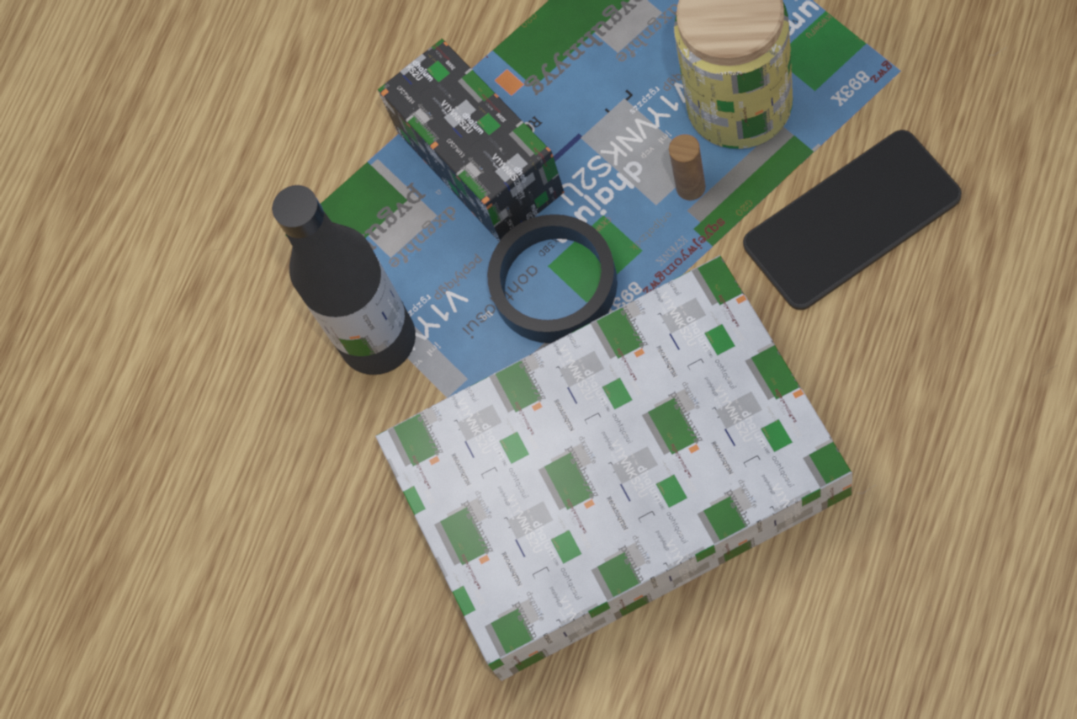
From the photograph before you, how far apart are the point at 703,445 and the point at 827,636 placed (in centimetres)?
15.5

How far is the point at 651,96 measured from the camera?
1.452 meters

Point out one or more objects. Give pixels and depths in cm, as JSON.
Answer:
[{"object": "box", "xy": [613, 466], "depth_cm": 129.2}, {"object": "bottle", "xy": [344, 285], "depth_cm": 126.6}]

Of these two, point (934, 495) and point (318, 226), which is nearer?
point (318, 226)

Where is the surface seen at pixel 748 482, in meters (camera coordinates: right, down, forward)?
(0.143, 0.084, 1.273)

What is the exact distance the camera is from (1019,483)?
130.0cm

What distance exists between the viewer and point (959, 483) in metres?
1.307

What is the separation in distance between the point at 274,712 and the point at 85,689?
144mm

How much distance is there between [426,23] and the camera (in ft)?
4.947

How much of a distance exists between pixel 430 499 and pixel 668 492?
16.6 cm

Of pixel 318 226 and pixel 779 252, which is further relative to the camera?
pixel 779 252

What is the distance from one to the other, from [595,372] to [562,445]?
5.8 cm

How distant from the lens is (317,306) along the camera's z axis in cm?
128.2

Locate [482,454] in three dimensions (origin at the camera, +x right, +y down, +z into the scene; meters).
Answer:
(-0.039, 0.066, 1.310)

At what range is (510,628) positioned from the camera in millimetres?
1262

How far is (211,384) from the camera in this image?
1421 millimetres

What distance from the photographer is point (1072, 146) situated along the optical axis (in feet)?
4.543

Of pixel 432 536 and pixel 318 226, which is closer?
pixel 318 226
